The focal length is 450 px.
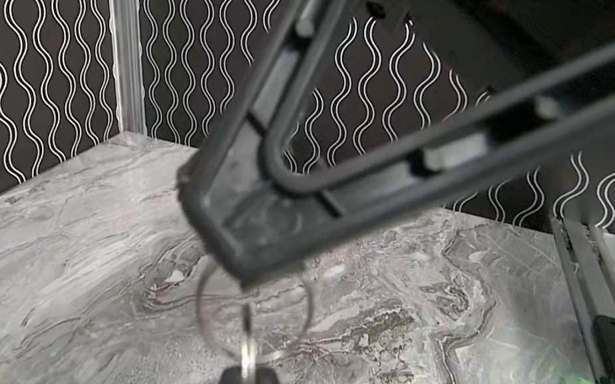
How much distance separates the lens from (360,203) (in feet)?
0.21

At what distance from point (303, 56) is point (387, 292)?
0.46 m

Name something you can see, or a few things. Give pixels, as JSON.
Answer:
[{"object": "key ring", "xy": [201, 307]}]

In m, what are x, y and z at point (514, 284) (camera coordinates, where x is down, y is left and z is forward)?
(0.091, -0.225, 0.546)

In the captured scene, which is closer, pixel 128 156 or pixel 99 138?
pixel 128 156

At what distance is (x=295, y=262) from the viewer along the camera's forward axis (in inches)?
2.51

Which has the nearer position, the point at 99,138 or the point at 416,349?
the point at 416,349

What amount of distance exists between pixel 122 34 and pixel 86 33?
7.5cm

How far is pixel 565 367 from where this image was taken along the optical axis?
45.3cm

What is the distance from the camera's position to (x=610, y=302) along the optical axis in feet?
1.76

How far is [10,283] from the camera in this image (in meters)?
0.45

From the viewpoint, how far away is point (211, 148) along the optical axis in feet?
0.21

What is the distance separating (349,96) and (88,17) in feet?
1.51

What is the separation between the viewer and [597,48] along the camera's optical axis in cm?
6.8

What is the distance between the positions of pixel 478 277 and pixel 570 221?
216mm

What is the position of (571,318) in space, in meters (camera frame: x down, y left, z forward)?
(0.115, -0.263, 0.509)

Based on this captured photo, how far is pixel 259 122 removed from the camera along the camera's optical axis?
0.07 m
